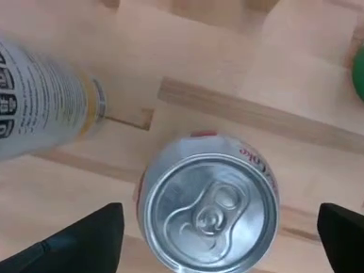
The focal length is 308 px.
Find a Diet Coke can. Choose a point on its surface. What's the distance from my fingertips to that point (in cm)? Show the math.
Where the fingertips would meet: at (230, 218), depth ≈ 10.9 cm
Diet Coke can: at (208, 220), depth ≈ 12.2 cm
Forward = object depth - fingertip depth = 12.2 - 10.9 = 1.3 cm
Right of the fingertips ≈ -0.7 cm
Down from the fingertips ≈ 0.3 cm
Straight-line distance = √(forward² + right² + down²) = √(1.3² + (-0.7)² + 0.3²) = 1.5 cm
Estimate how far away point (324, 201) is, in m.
0.25
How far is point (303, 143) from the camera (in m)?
0.24
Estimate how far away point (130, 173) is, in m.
0.24
